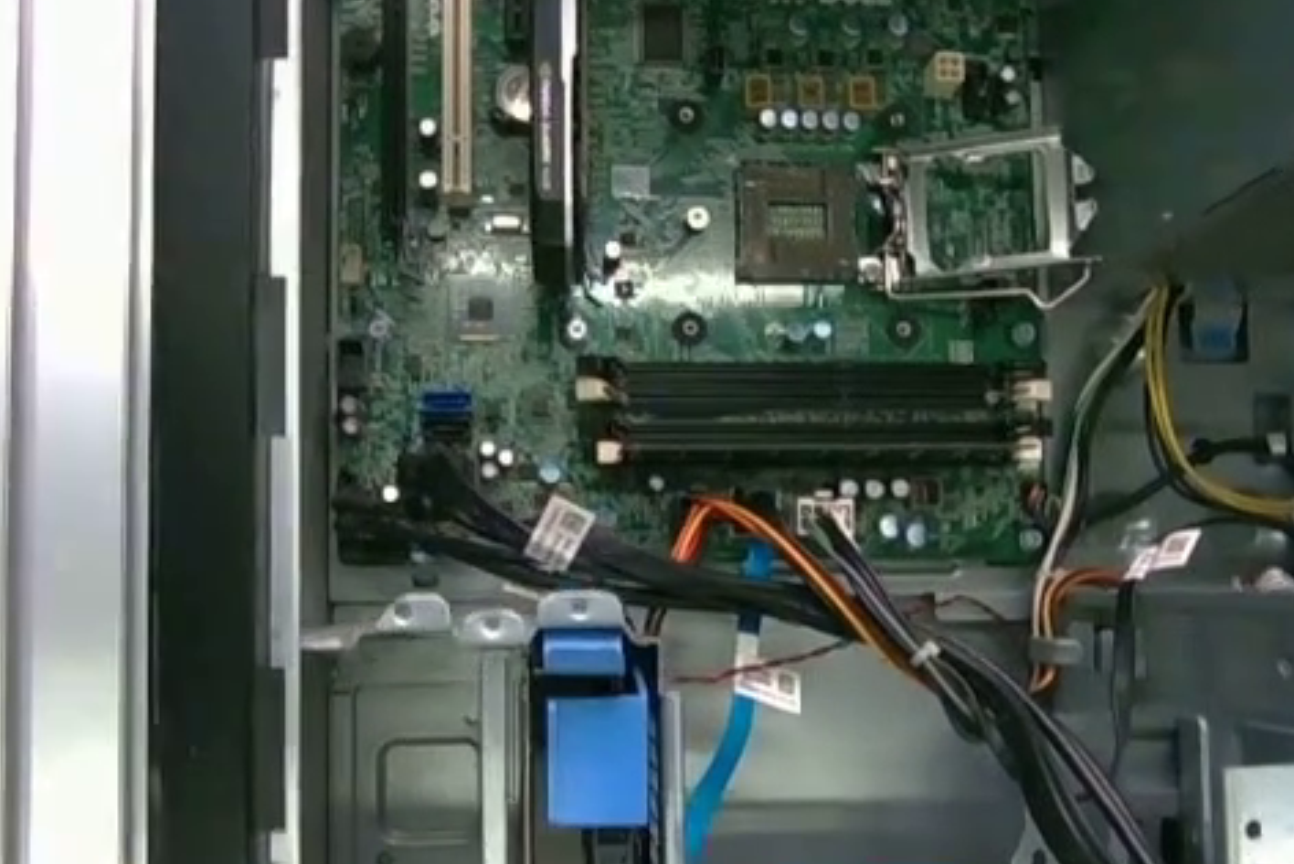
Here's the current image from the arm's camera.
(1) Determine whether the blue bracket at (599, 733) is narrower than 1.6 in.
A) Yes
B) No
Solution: A
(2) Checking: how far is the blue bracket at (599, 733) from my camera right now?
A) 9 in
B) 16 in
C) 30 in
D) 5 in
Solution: A
